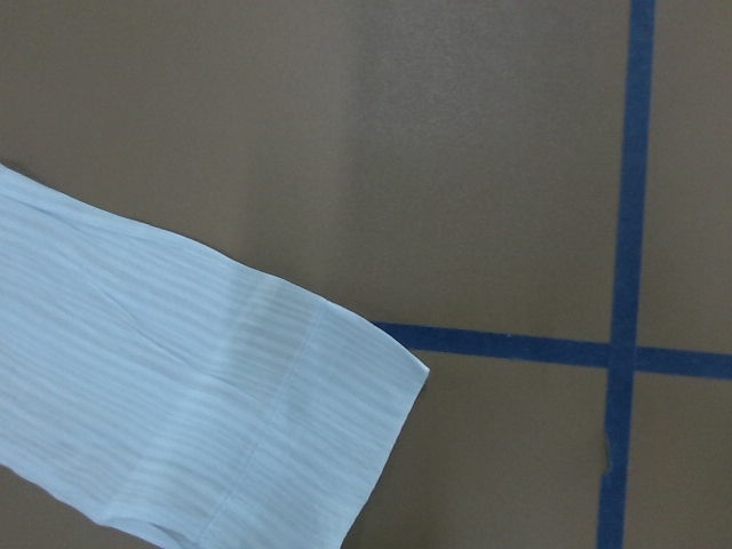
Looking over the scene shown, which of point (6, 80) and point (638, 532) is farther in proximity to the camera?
point (6, 80)

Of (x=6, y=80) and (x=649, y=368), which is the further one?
(x=6, y=80)

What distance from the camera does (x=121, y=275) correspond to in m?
0.225

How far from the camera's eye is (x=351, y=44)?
225 millimetres

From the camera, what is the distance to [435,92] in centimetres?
22.1

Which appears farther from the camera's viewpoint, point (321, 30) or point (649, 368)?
point (321, 30)

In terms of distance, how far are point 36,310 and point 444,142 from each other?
0.188 metres

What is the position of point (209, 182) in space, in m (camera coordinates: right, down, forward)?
(-0.067, -0.039, 0.226)

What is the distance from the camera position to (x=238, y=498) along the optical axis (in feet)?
0.697

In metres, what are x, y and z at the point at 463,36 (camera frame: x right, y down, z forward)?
(0.040, -0.099, 0.222)

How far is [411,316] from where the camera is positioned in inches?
8.47

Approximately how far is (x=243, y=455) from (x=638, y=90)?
21.9cm

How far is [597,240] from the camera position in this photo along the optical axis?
212mm

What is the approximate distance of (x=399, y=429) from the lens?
21.1cm

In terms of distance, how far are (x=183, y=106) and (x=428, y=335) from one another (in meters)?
0.143

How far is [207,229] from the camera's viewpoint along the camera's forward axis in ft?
0.736

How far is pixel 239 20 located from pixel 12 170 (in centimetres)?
12.0

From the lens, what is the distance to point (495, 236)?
0.705 feet

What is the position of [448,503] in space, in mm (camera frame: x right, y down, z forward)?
(32, 91, 209)

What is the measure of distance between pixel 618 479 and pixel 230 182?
19.7 cm

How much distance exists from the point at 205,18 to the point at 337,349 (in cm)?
15.5
